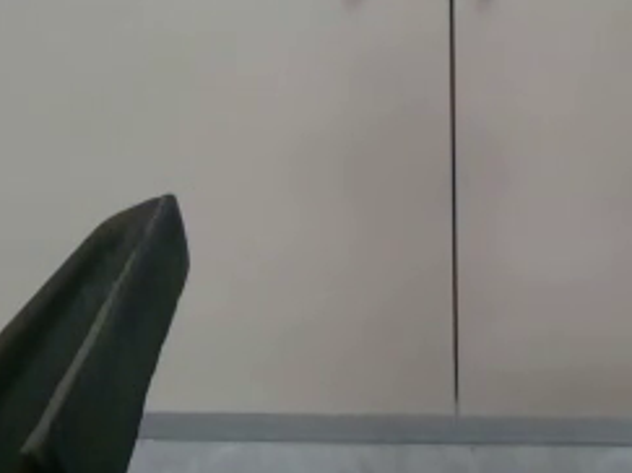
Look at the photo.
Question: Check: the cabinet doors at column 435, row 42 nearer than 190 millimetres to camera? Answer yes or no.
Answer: no

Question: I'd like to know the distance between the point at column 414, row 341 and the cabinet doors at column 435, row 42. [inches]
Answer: approximately 9.8 inches

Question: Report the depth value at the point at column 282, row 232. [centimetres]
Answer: approximately 58.5 centimetres

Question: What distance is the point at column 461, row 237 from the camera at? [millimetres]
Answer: approximately 569 millimetres

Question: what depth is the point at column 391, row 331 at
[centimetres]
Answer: approximately 63.6 centimetres

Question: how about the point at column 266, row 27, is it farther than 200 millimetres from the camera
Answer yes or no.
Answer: yes

